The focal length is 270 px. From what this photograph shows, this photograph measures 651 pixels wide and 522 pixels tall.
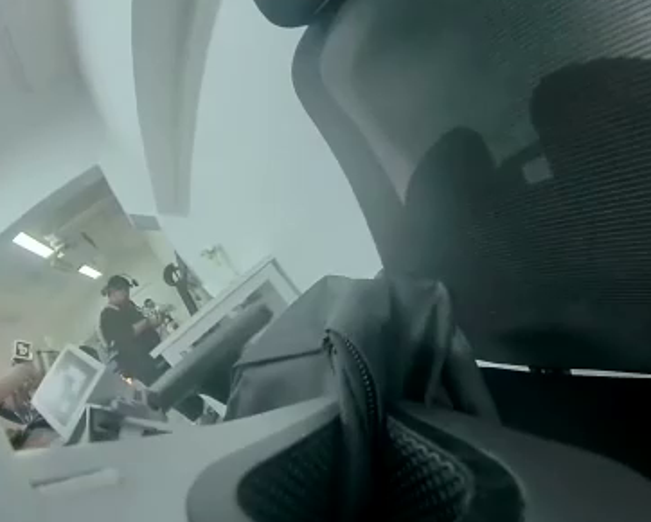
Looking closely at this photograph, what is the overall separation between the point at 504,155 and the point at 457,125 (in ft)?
0.178

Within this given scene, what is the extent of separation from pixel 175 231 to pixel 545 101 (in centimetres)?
242.1

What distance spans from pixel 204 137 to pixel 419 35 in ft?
3.156

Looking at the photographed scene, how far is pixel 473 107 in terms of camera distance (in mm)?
204

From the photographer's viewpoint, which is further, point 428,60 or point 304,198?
point 304,198

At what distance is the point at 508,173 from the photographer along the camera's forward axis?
0.659 feet

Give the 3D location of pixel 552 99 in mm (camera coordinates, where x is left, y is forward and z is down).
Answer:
(-172, 150, -130)

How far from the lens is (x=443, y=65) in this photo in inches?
8.29

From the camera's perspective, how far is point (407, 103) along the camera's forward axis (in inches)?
10.12

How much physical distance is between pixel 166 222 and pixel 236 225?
1154 mm

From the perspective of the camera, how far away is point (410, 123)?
0.863 ft

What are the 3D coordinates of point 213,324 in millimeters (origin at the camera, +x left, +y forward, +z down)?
(422, 982, 233)

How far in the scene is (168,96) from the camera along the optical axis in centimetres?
89.5

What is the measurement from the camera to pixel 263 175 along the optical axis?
31.72 inches

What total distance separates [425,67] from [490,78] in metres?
0.069

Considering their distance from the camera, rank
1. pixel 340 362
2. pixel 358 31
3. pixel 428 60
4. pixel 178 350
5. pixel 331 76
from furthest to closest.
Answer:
pixel 178 350
pixel 331 76
pixel 358 31
pixel 428 60
pixel 340 362

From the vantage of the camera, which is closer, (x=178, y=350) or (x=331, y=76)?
(x=331, y=76)

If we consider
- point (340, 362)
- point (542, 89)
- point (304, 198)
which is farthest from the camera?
point (304, 198)

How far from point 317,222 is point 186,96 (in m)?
0.724

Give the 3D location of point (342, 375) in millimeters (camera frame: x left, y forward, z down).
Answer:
(-5, 94, 41)

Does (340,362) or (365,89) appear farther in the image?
(365,89)

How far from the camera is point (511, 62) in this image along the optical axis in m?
0.163

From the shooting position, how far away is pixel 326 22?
29.7cm
